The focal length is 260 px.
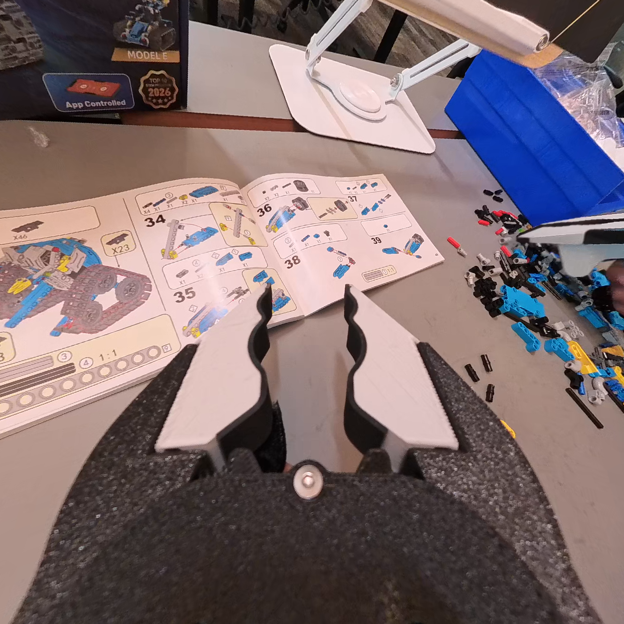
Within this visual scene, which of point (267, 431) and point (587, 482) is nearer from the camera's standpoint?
point (267, 431)

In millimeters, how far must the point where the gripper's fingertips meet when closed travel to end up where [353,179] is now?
193

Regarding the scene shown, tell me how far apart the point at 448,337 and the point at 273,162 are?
239 mm

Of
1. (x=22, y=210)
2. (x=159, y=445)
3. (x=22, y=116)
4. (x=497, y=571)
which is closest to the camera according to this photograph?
(x=497, y=571)

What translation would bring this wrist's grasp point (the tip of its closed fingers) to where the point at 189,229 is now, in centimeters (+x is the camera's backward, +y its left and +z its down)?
(-2.7, 8.4, -4.2)

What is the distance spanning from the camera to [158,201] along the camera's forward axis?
0.18 meters

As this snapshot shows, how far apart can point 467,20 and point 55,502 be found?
1.400ft

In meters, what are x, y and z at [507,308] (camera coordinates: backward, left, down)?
(-0.280, -0.209, -0.004)

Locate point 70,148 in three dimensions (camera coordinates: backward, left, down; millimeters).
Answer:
(-190, 175, -118)

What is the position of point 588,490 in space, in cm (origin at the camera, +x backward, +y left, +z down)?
(-22.9, -24.1, 15.6)

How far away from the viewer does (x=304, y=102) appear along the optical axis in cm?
31.2

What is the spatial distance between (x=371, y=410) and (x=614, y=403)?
15.61 inches

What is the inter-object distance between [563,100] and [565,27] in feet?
0.51

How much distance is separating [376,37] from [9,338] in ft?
10.39

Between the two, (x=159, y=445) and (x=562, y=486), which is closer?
(x=159, y=445)

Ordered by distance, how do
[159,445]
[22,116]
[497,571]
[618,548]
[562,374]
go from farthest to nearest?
[562,374] → [618,548] → [22,116] → [159,445] → [497,571]

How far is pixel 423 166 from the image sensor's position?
357mm

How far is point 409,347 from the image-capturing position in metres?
0.09

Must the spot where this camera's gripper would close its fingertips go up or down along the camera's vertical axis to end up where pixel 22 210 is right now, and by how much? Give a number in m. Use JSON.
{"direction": "up", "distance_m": 0.048}

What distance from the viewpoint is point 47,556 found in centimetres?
4.6

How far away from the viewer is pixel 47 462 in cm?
12.4

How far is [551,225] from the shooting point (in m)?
0.32

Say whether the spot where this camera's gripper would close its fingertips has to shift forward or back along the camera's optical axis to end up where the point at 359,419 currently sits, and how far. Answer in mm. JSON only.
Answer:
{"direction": "back", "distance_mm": 81}

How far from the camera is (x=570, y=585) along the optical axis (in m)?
0.04

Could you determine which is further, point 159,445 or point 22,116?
point 22,116

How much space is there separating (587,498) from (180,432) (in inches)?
13.40

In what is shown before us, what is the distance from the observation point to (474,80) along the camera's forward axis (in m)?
0.40
